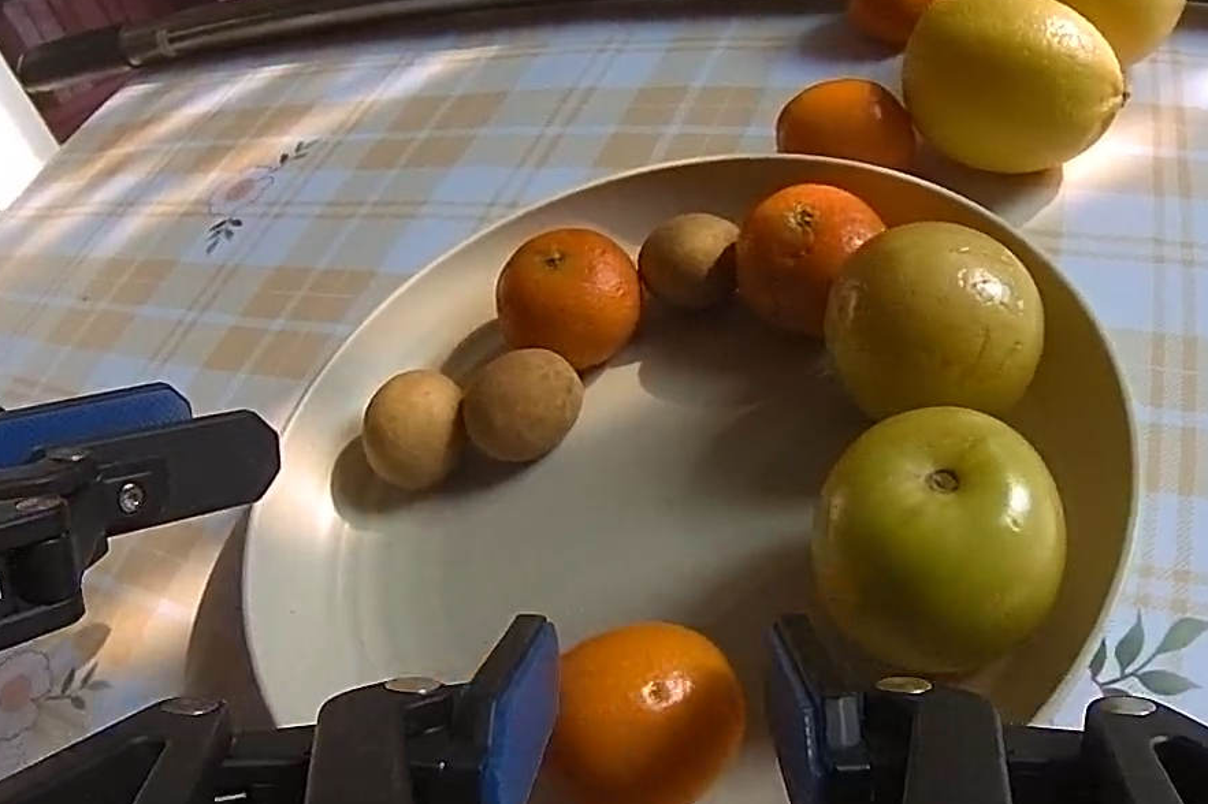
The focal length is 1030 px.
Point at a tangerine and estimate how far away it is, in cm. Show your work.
Pixel: (792, 244)
Opposite edges: (760, 315), (835, 187)
Size in the image = √((835 − 760)² + (315 − 187)²) = 148 px
True size ≈ 3.5 cm
Distance = focal length × true size / size in the image = 1030 × 3.5 / 148 = 24.4 cm
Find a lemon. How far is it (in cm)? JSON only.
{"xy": [1014, 84], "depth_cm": 24.9}
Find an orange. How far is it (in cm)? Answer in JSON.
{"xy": [649, 725], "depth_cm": 13.6}
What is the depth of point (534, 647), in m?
0.12
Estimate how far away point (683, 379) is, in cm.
25.2
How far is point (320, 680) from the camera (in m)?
0.20
